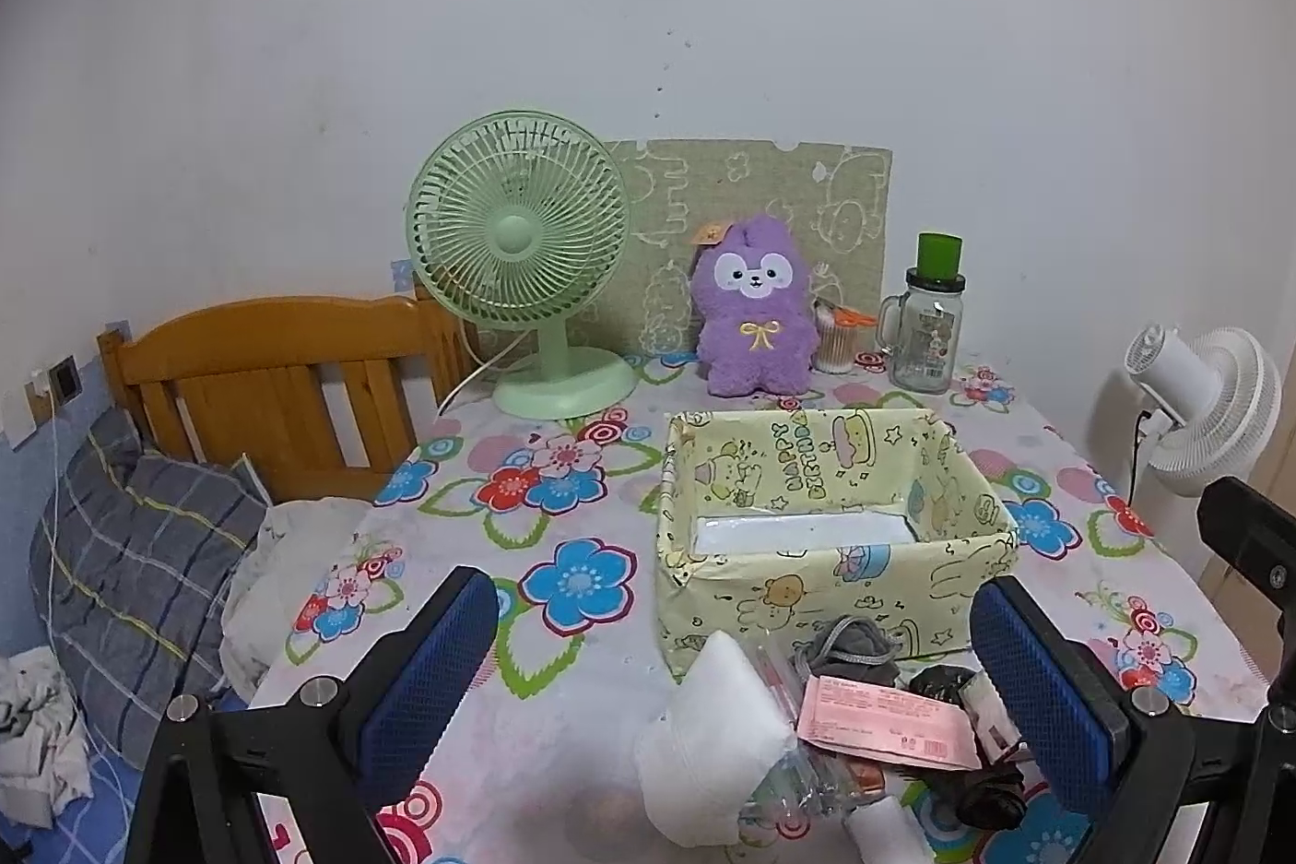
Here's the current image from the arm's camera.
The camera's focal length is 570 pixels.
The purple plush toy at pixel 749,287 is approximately 12.5 cm in width.
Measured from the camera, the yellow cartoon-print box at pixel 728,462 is 40.9 cm away.
